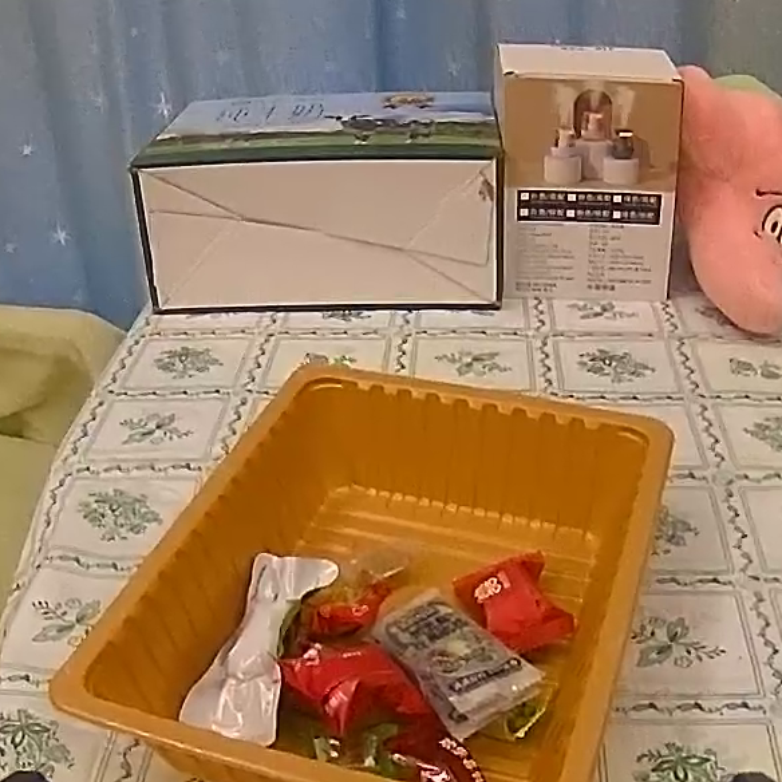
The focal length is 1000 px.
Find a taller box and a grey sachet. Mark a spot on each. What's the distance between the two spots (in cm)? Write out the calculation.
Taller box: at (592, 182), depth ≈ 70.9 cm
Grey sachet: at (454, 660), depth ≈ 43.9 cm
Gap in the image plane ≈ 34.4 cm
Depth gap = 70.9 − 43.9 = 27.0 cm
Total distance = √(gap in the image plane² + depth gap²) = √(34.4² + 27.0²) = 43.7 cm
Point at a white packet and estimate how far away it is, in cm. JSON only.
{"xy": [251, 664], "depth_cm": 45.2}
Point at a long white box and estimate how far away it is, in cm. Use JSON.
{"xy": [318, 243], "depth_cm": 73.0}
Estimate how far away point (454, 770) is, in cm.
41.2
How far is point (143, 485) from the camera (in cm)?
59.7
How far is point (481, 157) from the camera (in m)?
0.684
